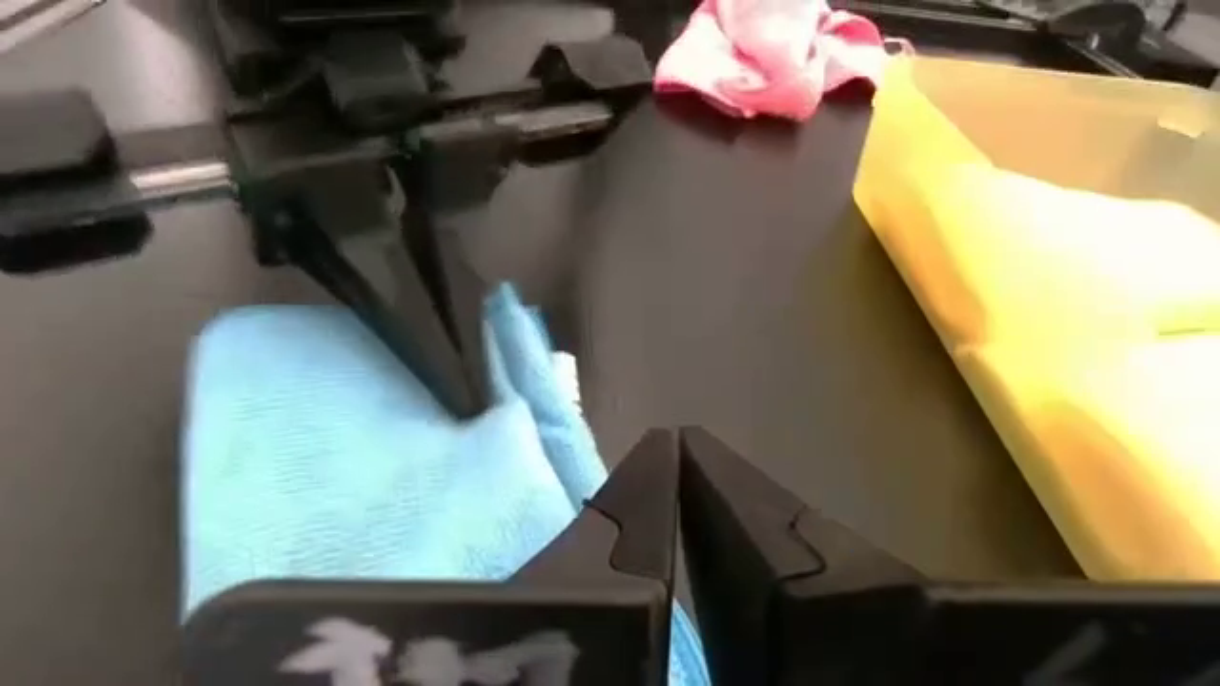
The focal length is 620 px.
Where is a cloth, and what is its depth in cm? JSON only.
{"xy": [349, 486], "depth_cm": 16.2}
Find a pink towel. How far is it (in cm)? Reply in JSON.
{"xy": [765, 54], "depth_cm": 38.7}
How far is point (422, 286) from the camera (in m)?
0.172
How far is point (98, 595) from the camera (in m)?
0.147
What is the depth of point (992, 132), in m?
0.303
